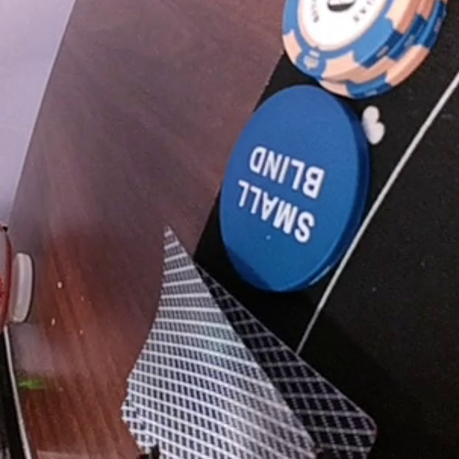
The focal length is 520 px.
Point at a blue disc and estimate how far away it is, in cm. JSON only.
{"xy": [297, 177], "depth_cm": 11.2}
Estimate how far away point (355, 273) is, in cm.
9.9
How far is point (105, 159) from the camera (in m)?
0.242
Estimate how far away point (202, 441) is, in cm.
11.9
